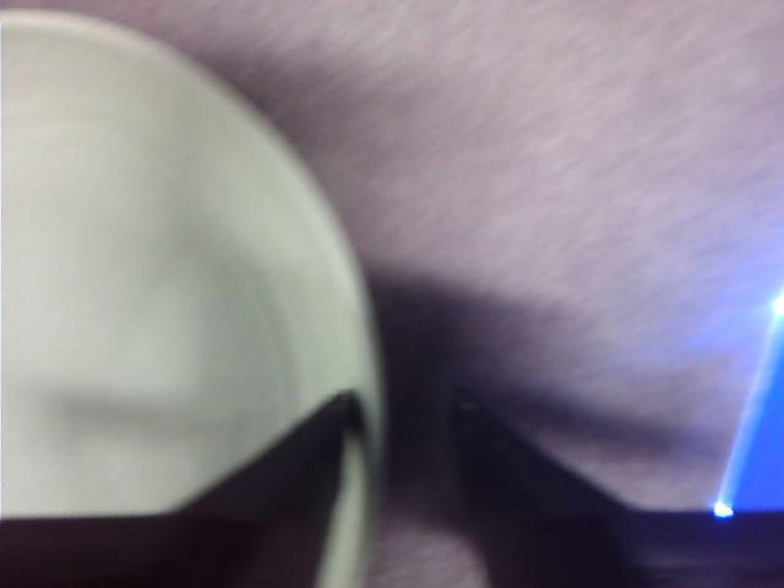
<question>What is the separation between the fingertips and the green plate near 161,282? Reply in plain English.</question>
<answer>Close to 7.2 centimeters.</answer>
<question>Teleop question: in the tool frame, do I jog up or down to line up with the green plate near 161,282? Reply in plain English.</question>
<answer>Move up.</answer>
